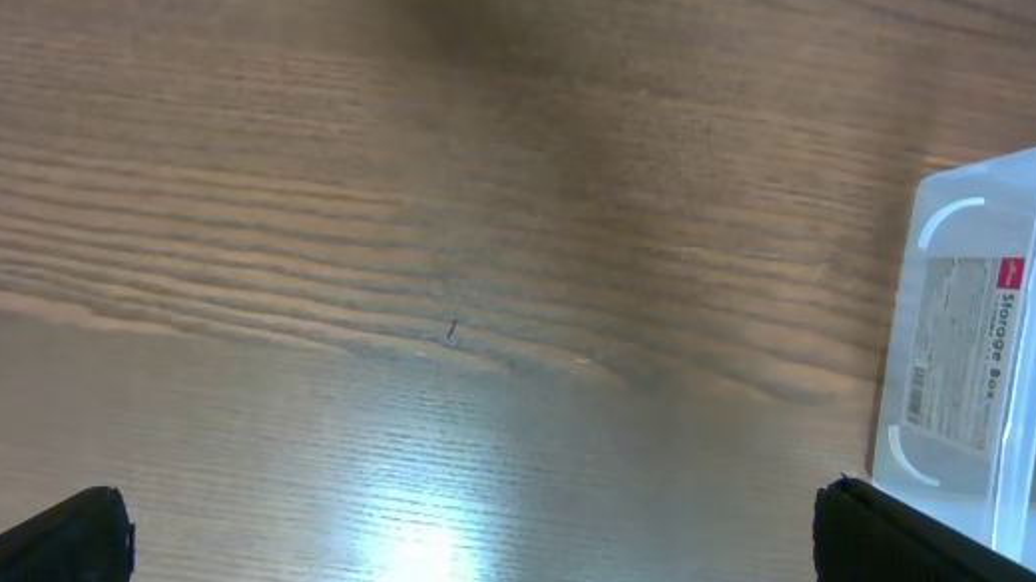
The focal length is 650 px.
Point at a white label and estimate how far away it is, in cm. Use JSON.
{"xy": [971, 303], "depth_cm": 25.2}
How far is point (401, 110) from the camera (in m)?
0.312
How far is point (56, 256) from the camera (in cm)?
31.3
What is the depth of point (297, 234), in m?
0.314
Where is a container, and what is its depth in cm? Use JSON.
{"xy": [1001, 437], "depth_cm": 22.5}
